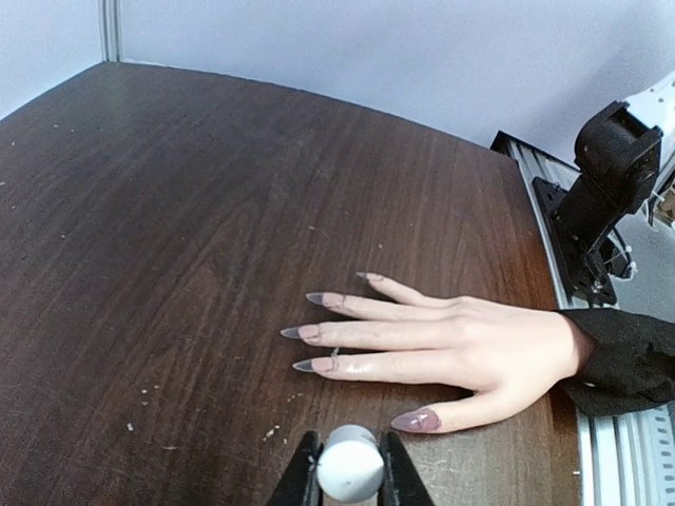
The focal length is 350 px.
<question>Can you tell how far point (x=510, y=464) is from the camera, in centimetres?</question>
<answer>About 17.6 centimetres</answer>
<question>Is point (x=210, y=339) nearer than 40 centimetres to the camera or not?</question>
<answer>Yes</answer>
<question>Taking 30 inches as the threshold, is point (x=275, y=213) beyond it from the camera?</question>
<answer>No</answer>
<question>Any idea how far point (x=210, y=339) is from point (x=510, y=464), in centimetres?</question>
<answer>About 19.6 centimetres</answer>
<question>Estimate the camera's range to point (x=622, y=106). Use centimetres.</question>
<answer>About 24.6 centimetres</answer>
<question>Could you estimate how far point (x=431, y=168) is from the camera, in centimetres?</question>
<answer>About 37.9 centimetres</answer>
